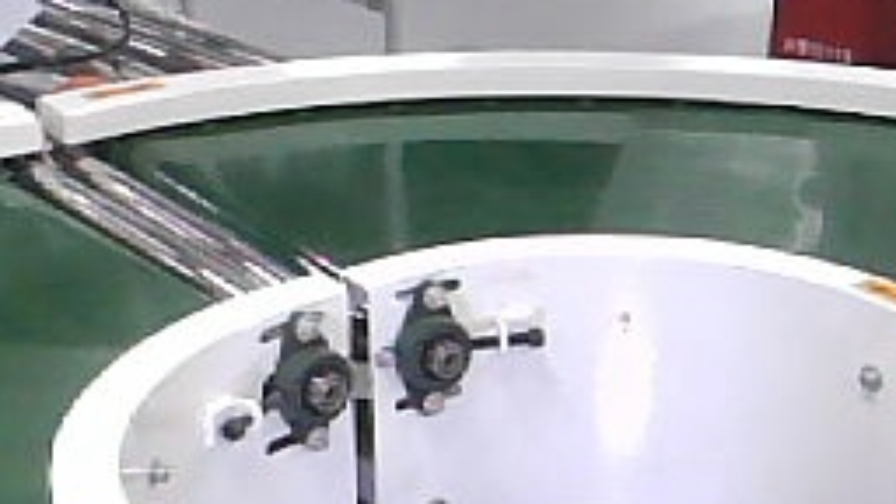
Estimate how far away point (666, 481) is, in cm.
139.7
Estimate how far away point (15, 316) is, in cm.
132.4
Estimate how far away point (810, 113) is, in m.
1.763
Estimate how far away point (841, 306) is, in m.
1.259
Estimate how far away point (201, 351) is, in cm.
116.9
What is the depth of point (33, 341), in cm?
127.7
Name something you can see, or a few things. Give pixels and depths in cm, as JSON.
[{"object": "white inner conveyor ring", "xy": [516, 498], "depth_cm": 140.5}]
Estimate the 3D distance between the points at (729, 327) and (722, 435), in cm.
9.3
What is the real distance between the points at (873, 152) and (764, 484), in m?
0.530
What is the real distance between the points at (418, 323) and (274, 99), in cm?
54.1
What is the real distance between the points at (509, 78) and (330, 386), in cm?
67.8
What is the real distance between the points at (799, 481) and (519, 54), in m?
0.676
